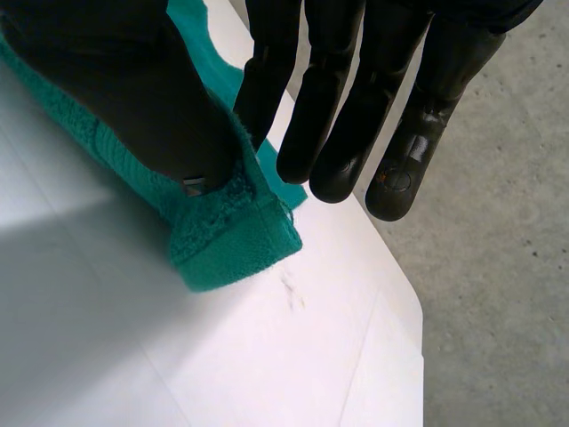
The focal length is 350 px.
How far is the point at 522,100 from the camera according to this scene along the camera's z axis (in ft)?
1.78

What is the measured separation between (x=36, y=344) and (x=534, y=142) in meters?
0.67

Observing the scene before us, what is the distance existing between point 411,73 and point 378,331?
0.42 m

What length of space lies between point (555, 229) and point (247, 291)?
1.820ft

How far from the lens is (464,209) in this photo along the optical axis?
24.10 inches

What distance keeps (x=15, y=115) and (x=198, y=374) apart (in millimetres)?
185

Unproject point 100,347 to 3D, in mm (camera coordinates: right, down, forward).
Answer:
(-91, 69, 175)

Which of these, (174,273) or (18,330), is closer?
(18,330)

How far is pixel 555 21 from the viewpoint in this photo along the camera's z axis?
1.659 feet

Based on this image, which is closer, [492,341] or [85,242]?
[85,242]

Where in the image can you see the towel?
(231, 240)

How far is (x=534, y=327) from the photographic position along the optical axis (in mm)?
615

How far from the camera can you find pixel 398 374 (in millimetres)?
422

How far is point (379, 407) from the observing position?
1.141 feet

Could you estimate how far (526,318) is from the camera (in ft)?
2.02

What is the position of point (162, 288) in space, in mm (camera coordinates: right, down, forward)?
(-75, 49, 219)

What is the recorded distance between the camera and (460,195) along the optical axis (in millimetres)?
610

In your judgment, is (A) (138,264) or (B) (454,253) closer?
(A) (138,264)
